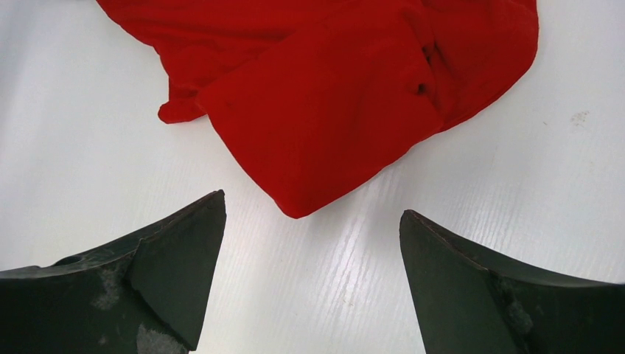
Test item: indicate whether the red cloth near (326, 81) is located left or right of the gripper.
right
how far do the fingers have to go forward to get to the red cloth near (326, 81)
12.5cm
